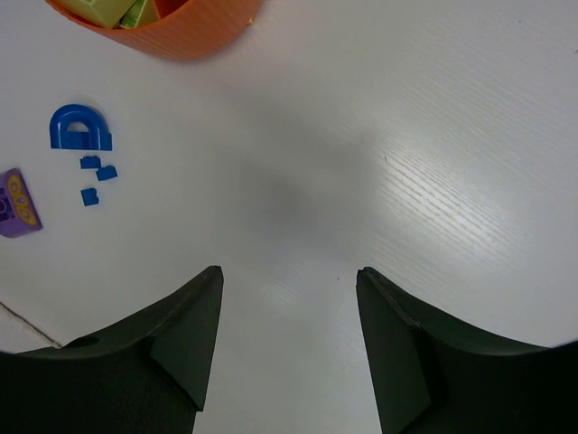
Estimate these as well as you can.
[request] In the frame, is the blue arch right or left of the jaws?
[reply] left
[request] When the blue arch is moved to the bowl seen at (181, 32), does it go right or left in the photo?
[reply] right
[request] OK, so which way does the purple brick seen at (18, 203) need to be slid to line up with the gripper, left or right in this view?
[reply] right
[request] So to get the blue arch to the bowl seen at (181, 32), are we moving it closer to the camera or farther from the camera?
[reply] closer
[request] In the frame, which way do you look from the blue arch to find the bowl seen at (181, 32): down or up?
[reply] up
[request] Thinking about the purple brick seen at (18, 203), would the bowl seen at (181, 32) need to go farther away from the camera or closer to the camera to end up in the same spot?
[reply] farther
